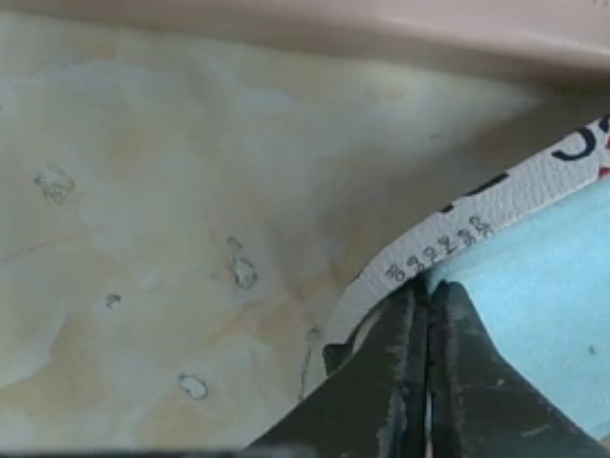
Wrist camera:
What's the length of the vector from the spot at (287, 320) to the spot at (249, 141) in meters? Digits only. 0.037
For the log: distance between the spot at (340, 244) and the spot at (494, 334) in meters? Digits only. 0.036
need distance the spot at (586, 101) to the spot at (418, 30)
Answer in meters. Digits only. 0.053
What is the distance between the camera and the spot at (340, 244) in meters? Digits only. 0.179
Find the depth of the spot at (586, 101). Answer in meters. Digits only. 0.183
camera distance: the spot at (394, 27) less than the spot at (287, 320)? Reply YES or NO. YES.
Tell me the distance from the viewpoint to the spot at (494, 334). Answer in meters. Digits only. 0.167
